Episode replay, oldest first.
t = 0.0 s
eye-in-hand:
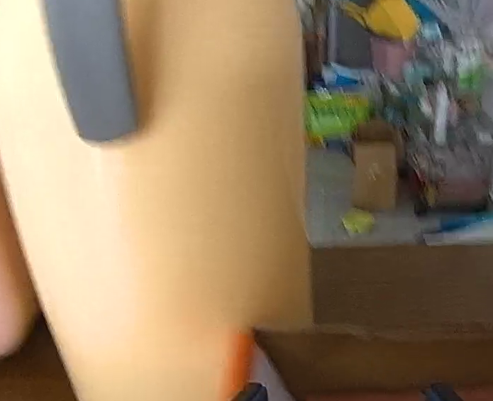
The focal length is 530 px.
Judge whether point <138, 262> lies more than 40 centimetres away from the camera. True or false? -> false
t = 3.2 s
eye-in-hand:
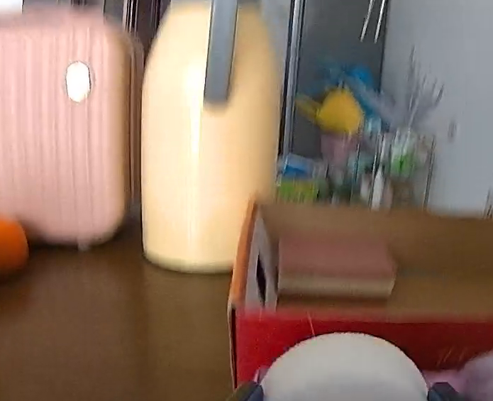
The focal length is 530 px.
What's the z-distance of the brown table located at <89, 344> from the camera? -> about 37 centimetres
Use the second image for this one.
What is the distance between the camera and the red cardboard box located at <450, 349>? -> about 28 centimetres
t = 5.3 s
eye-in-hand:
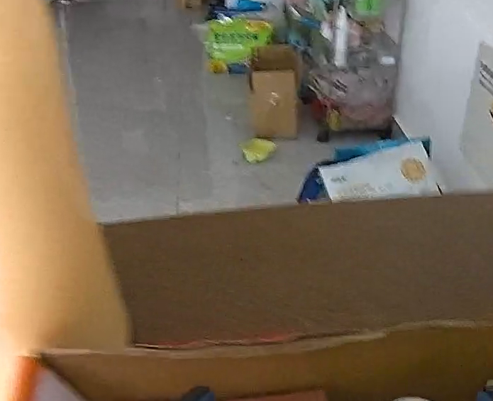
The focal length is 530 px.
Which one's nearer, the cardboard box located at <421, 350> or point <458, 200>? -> the cardboard box located at <421, 350>
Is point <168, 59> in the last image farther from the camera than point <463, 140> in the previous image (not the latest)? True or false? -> true
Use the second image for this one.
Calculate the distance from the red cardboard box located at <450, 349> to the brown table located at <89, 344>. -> about 25 centimetres
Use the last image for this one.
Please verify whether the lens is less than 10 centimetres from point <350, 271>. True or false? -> false
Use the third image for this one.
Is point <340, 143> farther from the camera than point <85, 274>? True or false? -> true
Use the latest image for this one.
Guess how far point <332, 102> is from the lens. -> about 191 centimetres
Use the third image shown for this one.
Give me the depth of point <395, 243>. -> about 34 centimetres
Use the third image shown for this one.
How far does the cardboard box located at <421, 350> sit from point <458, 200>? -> about 21 centimetres
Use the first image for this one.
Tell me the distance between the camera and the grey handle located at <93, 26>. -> about 13 centimetres
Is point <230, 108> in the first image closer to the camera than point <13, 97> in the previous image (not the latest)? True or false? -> true
